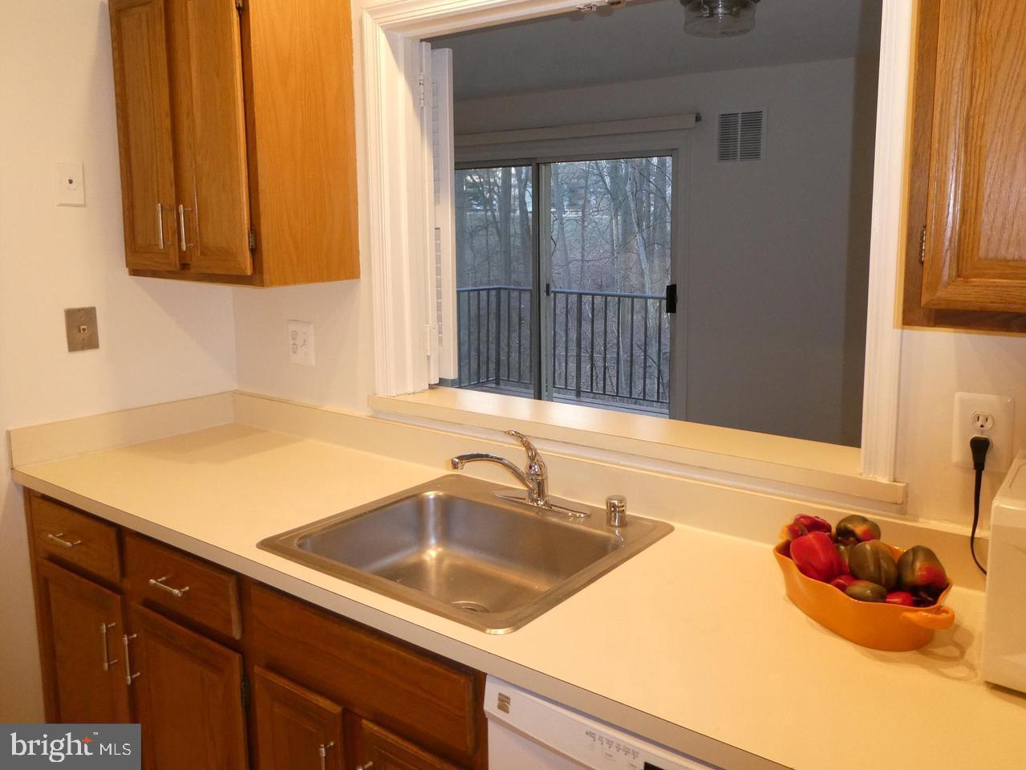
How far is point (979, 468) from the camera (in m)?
1.294
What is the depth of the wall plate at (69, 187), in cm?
207.5
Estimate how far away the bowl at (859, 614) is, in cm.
126.8
